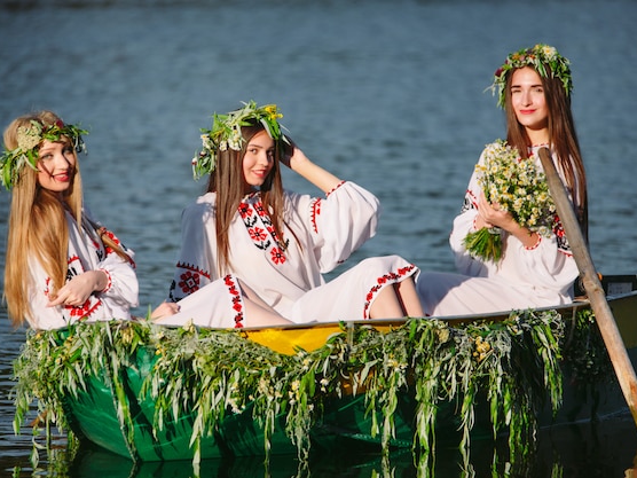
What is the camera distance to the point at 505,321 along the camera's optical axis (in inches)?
516

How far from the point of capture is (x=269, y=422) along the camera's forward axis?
495 inches

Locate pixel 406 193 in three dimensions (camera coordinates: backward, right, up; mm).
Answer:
(-29310, 1038, 543)

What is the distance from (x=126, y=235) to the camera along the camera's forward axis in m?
25.4

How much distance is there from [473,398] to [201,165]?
2.46 metres

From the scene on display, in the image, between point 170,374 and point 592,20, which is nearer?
point 170,374

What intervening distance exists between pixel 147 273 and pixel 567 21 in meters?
44.9

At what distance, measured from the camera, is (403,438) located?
13.3 metres

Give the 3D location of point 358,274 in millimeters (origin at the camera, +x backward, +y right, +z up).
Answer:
(-13430, 215, -193)

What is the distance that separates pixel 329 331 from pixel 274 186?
80.0 inches

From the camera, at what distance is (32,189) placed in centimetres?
1363

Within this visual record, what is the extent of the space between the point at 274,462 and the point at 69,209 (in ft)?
6.35

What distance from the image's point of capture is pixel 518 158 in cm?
1464

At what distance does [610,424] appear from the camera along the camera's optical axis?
14.8 meters

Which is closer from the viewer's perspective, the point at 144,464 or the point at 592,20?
the point at 144,464

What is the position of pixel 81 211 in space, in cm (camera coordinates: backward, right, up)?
(-1398, -134, 16)

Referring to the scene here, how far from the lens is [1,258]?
23.8 metres

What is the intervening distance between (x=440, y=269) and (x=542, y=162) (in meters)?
8.70

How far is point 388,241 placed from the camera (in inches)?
973

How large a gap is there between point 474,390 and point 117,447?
1.93 metres

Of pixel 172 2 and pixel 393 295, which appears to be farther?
pixel 172 2
